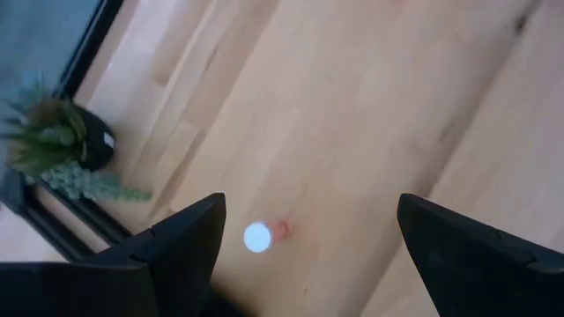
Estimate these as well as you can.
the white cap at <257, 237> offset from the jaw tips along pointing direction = 0.125 m.
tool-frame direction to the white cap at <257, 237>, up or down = Down.
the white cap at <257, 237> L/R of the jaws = Left.
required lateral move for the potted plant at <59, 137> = Left.
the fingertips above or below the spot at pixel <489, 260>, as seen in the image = Above.
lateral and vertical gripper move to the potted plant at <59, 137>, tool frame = 0.258 m to the left, 0.026 m down.
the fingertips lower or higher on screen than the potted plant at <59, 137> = Lower.
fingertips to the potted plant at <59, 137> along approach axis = 0.203 m.
